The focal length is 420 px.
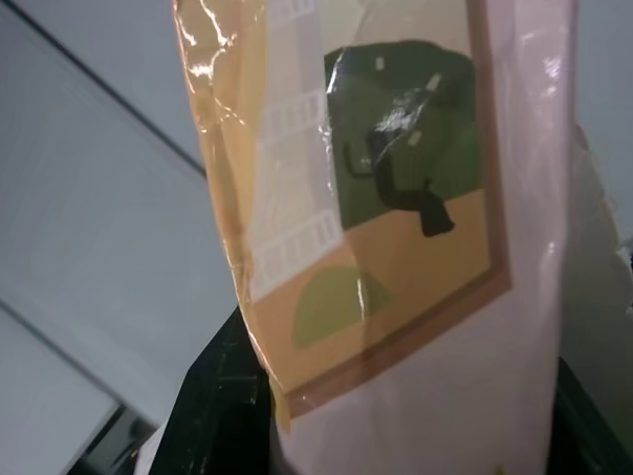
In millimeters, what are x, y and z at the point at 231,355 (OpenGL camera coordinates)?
(-14, -19, -66)

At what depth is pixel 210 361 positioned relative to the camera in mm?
66

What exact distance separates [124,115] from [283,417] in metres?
0.997

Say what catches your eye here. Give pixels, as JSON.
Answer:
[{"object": "long pink carton", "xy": [429, 249]}]

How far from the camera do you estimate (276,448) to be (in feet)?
0.202

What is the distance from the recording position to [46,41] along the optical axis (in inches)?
35.55

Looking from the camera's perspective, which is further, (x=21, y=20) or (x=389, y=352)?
(x=21, y=20)

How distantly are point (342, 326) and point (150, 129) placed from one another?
3.172 feet

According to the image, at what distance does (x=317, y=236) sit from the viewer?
64 mm

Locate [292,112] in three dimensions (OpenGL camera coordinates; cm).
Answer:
(-0.4, 1.9, -6.4)

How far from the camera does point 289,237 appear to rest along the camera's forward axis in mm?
65

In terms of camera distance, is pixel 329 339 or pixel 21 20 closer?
pixel 329 339

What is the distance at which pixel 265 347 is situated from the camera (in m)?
0.062

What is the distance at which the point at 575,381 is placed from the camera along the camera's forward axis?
65mm

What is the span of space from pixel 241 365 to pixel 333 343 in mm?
16

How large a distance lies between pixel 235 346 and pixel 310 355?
0.014 m

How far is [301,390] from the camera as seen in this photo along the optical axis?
60 millimetres
